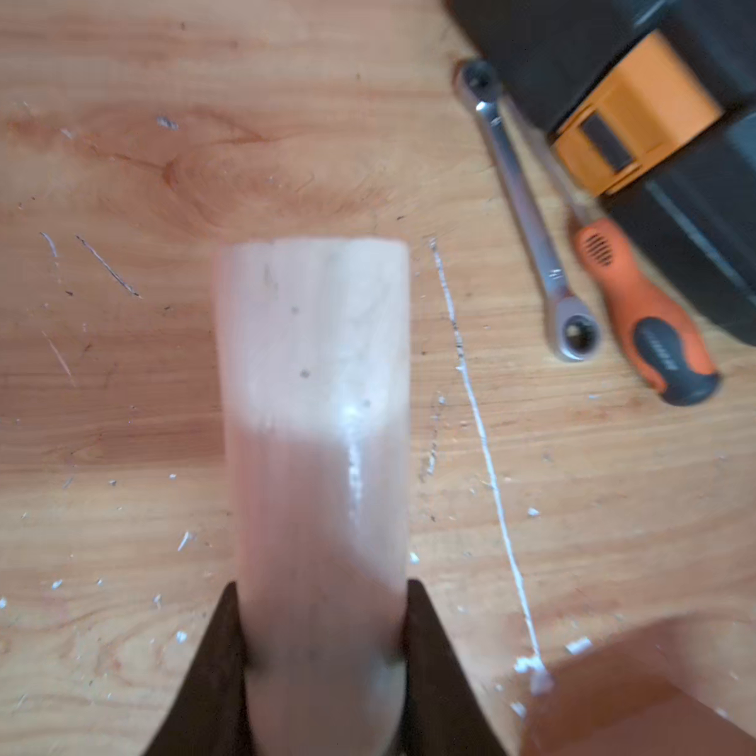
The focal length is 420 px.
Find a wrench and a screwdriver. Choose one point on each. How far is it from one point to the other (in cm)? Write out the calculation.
Wrench: at (575, 334), depth ≈ 19.2 cm
Screwdriver: at (659, 337), depth ≈ 17.6 cm
Gap across the image ≈ 2.6 cm
Depth gap = 19.2 - 17.6 = 1.6 cm
Distance = sqrt(gap across the image^2 + depth gap^2) = sqrt(2.6^2 + 1.6^2) = 3.1 cm
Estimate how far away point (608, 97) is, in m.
0.164
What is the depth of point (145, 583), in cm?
15.8
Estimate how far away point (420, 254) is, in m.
0.191
